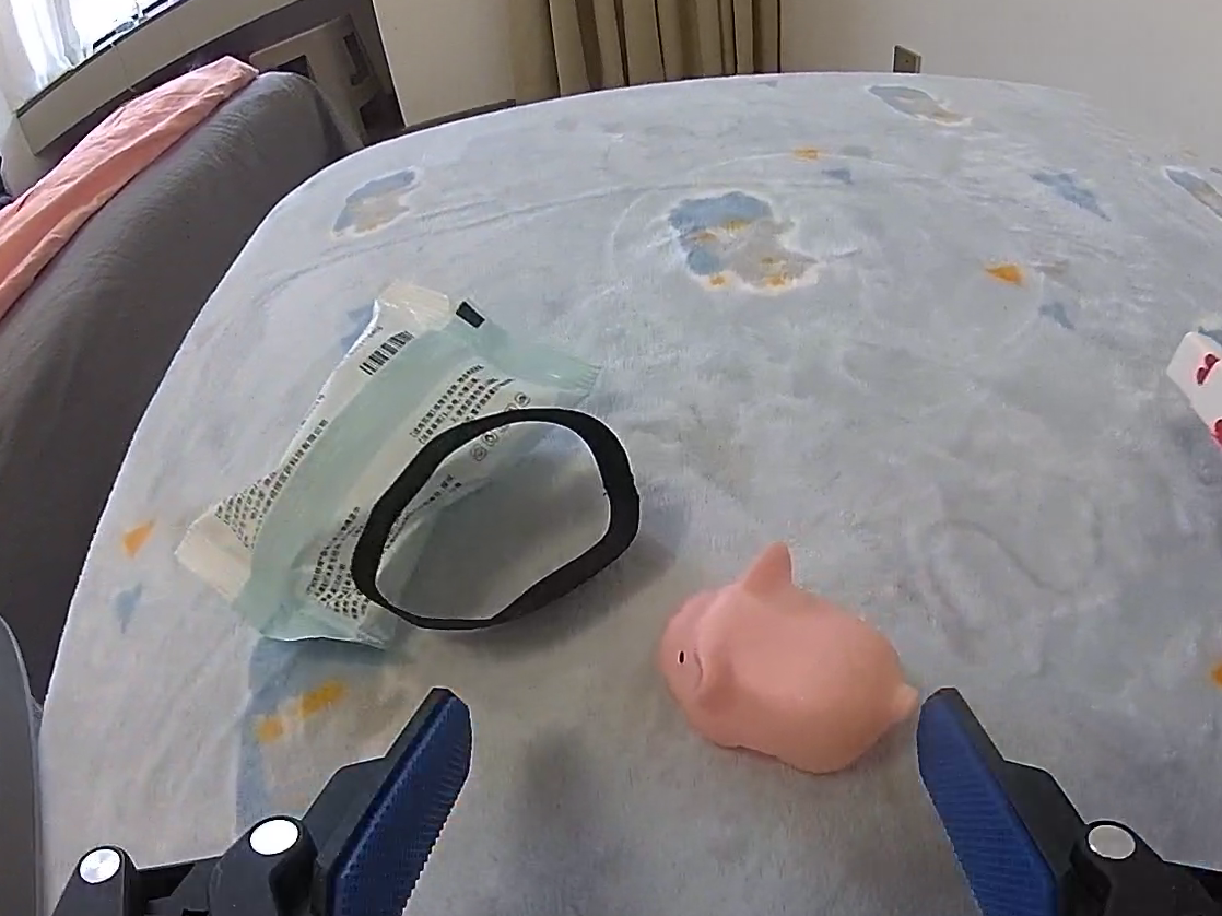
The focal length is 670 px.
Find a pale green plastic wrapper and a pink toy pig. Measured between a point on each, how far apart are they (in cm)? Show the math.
Pale green plastic wrapper: pixel (352, 471), depth ≈ 14.3 cm
Pink toy pig: pixel (784, 684), depth ≈ 11.6 cm
Offset in the image plane ≈ 10.5 cm
Depth offset = 14.3 − 11.6 = 2.7 cm
Distance = √(offset in the image plane² + depth offset²) = √(10.5² + 2.7²) = 10.8 cm
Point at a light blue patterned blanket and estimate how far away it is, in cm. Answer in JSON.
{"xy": [909, 318], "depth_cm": 21.4}
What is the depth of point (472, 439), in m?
0.150
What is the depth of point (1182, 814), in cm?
11.2
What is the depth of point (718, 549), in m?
0.163
